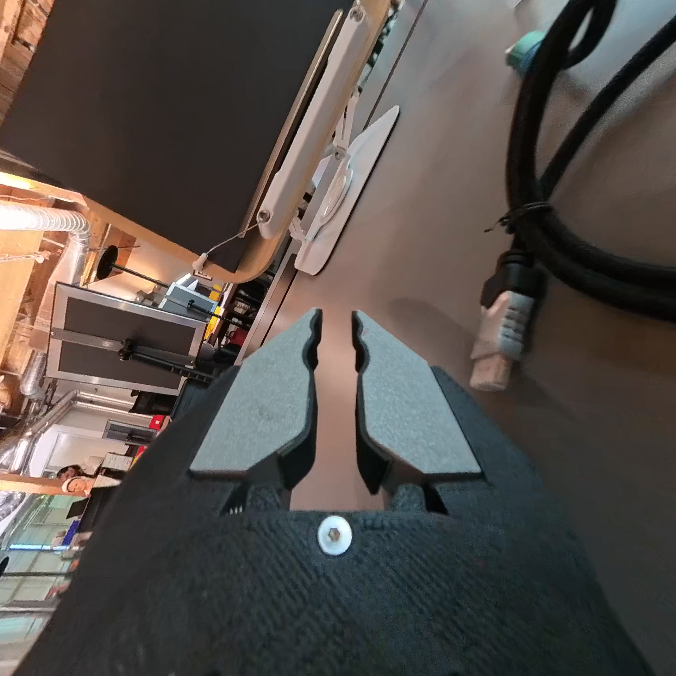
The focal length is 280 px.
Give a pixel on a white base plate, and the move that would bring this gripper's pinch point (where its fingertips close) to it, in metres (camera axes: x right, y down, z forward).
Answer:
[347, 197], offset (0.013, -0.169, 0.219)

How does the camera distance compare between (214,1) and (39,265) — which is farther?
(39,265)

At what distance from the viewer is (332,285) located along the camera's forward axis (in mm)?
315

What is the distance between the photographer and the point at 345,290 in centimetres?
28.0

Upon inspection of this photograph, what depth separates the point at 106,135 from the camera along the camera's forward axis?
312mm

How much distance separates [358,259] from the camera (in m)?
0.282

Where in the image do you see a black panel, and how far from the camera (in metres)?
[164,110], 0.293 metres

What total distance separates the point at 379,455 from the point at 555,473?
0.210 ft

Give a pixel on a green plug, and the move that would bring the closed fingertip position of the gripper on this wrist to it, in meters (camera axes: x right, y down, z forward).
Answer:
(523, 51), offset (0.105, -0.148, 0.008)

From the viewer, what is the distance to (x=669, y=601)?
6.4cm

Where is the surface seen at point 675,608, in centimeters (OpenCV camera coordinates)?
(7.5, 6.0, 6.3)

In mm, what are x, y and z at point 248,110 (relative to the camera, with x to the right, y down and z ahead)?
(-87, -219, 273)

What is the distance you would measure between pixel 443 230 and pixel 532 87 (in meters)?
0.079

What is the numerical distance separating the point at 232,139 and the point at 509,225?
27.8 centimetres

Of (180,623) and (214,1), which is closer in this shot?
(180,623)

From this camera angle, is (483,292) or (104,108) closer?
(483,292)

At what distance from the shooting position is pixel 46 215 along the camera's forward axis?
10.436 feet

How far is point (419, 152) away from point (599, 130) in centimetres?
16.1

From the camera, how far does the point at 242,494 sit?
0.062 meters

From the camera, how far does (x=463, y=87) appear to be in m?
0.231

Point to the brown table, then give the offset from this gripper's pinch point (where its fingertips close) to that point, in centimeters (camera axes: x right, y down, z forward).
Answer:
(420, 256), offset (5.7, -4.2, 4.2)

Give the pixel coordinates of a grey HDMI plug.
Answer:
(501, 340)
